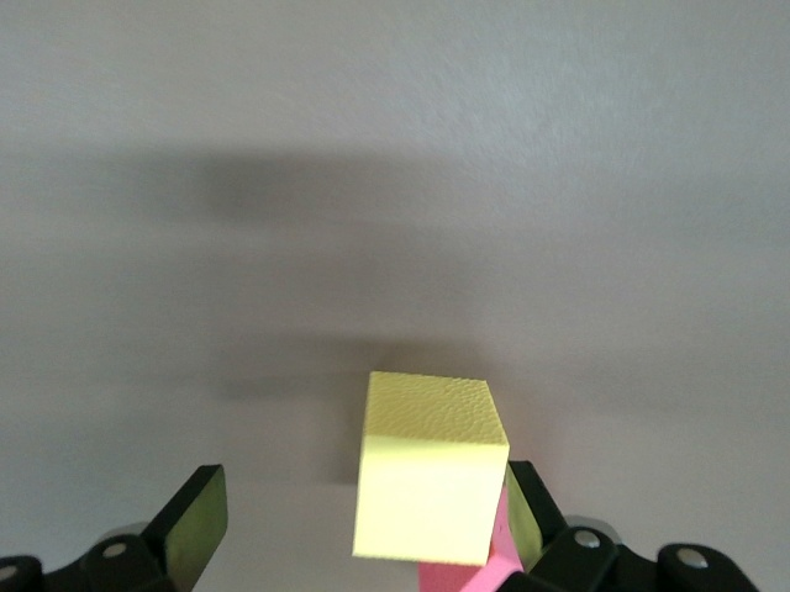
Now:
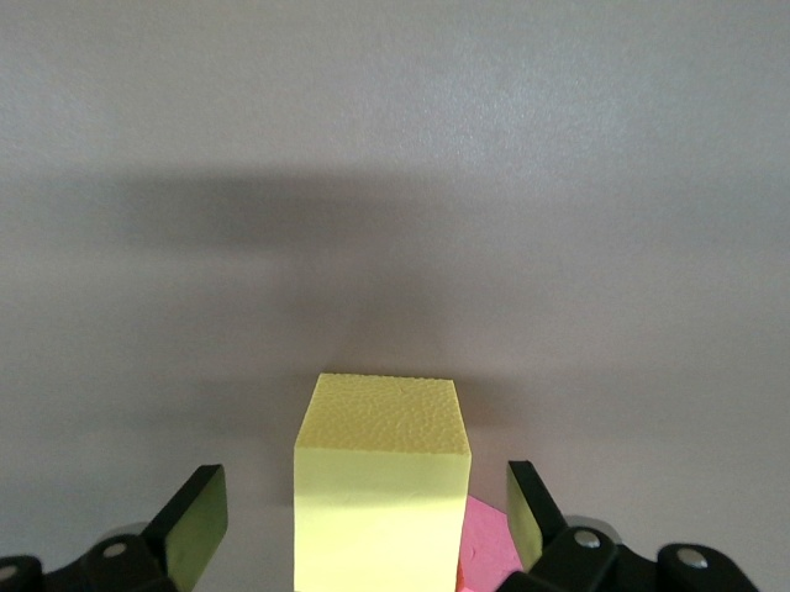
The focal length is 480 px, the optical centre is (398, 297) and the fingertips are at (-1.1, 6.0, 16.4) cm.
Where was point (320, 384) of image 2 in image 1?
[373, 380]
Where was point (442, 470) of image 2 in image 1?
[486, 458]
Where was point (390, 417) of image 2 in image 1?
[438, 412]
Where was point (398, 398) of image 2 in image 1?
[442, 396]
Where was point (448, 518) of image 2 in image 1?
[489, 496]
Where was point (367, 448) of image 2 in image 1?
[423, 437]
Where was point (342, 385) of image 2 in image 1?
[393, 382]
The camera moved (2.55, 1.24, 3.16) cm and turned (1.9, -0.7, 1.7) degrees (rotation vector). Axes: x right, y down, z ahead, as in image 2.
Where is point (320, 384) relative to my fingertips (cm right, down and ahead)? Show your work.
Match in image 1: (373, 380)
Lens distortion: small
With the camera's turn undone = (373, 380) rotated by (-1.9, 0.7, -1.7) degrees = (381, 397)
Shift in x = 381 - 320 = 61 px
Pixels from centre = 381 - 398 = -17 px
Depth = (focal length × move right - pixels from centre × move ahead) / shift = (480 × 2.55 - (-17) × 3.16) / 61 = (1224 - (-53.72)) / 61 = 1277.72 / 61 = 20.9 cm
Right of the camera = (x - centre x) × depth / focal length = (320 - 398) × 20.9 / 480 = -3.4 cm
Down from the camera = (y - centre y) × depth / focal length = (384 - 297) × 20.9 / 480 = 3.8 cm
From the fingertips = (right, down, depth) - fingertips = (-3.4, 3.8, 20.9) - (-1.1, 6.0, 16.4) = (-2.3, -2.2, 4.5) cm
Is that point where the fingertips would close? no
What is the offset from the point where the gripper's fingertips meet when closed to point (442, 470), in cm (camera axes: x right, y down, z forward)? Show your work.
Match in image 1: (486, 458)
Lens distortion: small
With the camera's turn undone = (486, 458) rotated by (-1.9, 0.7, -1.7) degrees = (498, 474)
Shift in x = 498 - 442 = 56 px
Pixels from centre = 498 - 398 = 100 px
Depth = (focal length × move right - pixels from centre × move ahead) / shift = (480 × 2.55 - 100 × 3.16) / 56 = (1224 - 316) / 56 = 908 / 56 = 16.2 cm
Right of the camera = (x - centre x) × depth / focal length = (442 - 398) × 16.2 / 480 = 1.5 cm
Down from the camera = (y - centre y) × depth / focal length = (470 - 297) × 16.2 / 480 = 5.8 cm
From the fingertips = (right, down, depth) - fingertips = (1.5, 5.8, 16.2) - (-1.1, 6.0, 16.4) = (2.6, -0.2, -0.2) cm
Is that point where the fingertips would close? maybe
